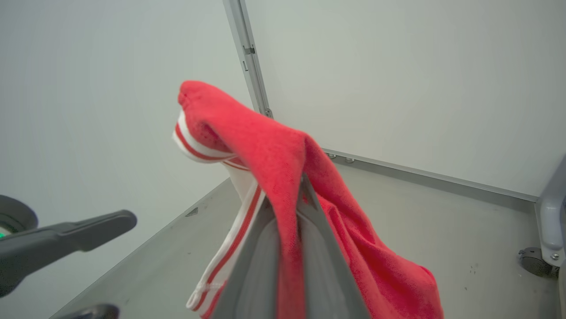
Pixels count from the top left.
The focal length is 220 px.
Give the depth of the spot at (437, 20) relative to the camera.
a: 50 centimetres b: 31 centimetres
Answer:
a: 50 centimetres
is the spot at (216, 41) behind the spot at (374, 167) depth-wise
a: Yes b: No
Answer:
b: No
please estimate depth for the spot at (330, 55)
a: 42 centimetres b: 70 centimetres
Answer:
b: 70 centimetres
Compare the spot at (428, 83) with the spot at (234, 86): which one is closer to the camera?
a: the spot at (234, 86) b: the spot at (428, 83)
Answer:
b: the spot at (428, 83)
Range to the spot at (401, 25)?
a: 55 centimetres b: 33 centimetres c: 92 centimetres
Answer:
a: 55 centimetres
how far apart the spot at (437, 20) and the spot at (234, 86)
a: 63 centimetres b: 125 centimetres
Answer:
a: 63 centimetres
